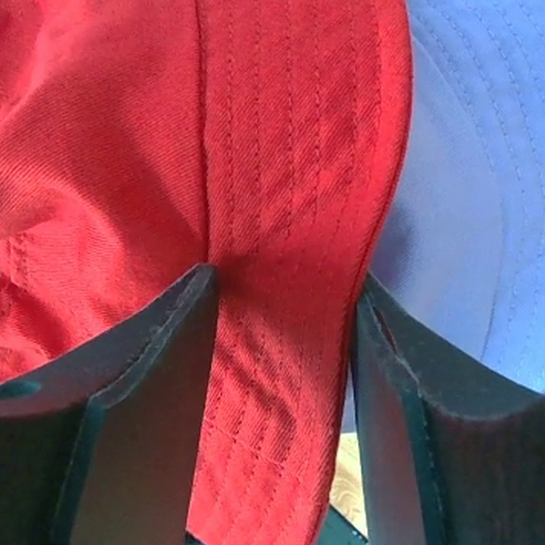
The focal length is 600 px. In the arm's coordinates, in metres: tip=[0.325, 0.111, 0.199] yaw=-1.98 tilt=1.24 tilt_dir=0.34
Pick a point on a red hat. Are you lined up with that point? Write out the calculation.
Red hat: pixel (104, 129)
Spot straight below the gripper: (280, 280)
Offset right in the image: about -0.017 m
Offset up in the image: about 0.037 m
Image right, in the arm's axes = (cos(yaw), sin(yaw)) = (cos(-1.98), sin(-1.98)) = (-0.398, -0.917)
Image up, in the arm's axes = (-sin(yaw), cos(yaw)) = (0.917, -0.398)
Move = offset right * image right + offset up * image up = -0.017 * (-0.398, -0.917) + 0.037 * (0.917, -0.398) = (0.041, 0.001) m
Goal = tip + move = (0.325, 0.111) + (0.041, 0.001) = (0.366, 0.112) m
Distance to move = sqrt(0.041^2 + 0.001^2) = 0.041 m
Lined up (within 0.02 m)? 0.041 >= 0.02, so no
